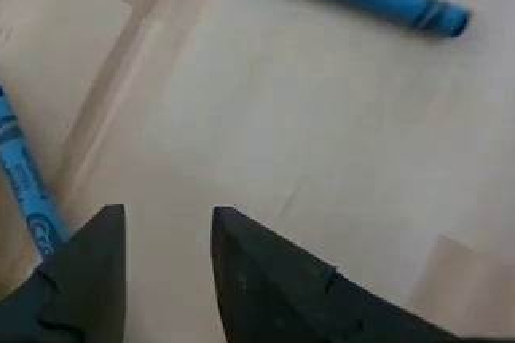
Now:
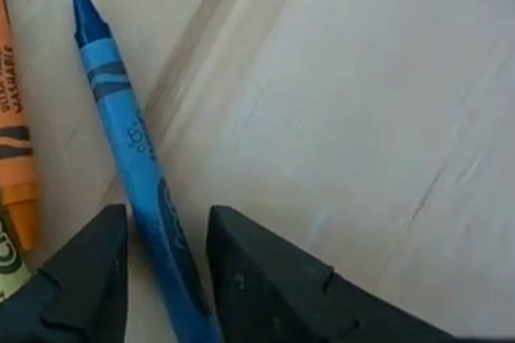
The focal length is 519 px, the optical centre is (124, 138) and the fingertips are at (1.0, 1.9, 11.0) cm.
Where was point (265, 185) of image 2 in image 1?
[168, 188]
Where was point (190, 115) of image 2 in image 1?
[107, 136]
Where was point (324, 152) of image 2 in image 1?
[214, 159]
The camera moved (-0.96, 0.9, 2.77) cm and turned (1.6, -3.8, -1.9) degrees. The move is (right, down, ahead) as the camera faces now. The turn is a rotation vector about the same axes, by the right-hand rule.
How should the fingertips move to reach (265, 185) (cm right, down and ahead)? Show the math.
Match in image 1: (168, 188)
Lens distortion: small
Without the rotation = (168, 188) rotated by (-1.6, 3.8, 1.9) degrees = (201, 205)
Parallax in x = 201 - 265 = -64 px
Pixels from centre = 201 - 124 = 77 px
Depth = (focal length * move right - pixels from centre * move ahead) / parallax = (519 * (-0.96) - 77 * 2.77) / (-64) = (-498.24 - 213.29) / (-64) = -711.53 / (-64) = 11.1 cm
Right of the camera = (x - centre x) * depth / focal length = (265 - 124) * 11.1 / 519 = 3.0 cm
Down from the camera = (y - centre y) * depth / focal length = (185 - 138) * 11.1 / 519 = 1.0 cm
Offset = (right, down, depth) - fingertips = (3.0, 1.0, 11.1) - (1.0, 1.9, 11.0) = (2.0, -0.9, 0.1) cm
Between the fingers? maybe
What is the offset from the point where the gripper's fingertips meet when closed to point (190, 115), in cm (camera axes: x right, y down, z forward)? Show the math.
Match in image 1: (107, 136)
Lens distortion: small
Without the rotation = (107, 136) rotated by (-1.6, 3.8, 1.9) degrees = (141, 151)
Parallax in x = 141 - 190 = -49 px
Pixels from centre = 141 - 124 = 17 px
Depth = (focal length * move right - pixels from centre * move ahead) / parallax = (519 * (-0.96) - 17 * 2.77) / (-49) = (-498.24 - 47.09) / (-49) = -545.33 / (-49) = 11.1 cm
Right of the camera = (x - centre x) * depth / focal length = (190 - 124) * 11.1 / 519 = 1.4 cm
Down from the camera = (y - centre y) * depth / focal length = (115 - 138) * 11.1 / 519 = -0.5 cm
Offset = (right, down, depth) - fingertips = (1.4, -0.5, 11.1) - (1.0, 1.9, 11.0) = (0.4, -2.4, 0.1) cm
Between the fingers? no
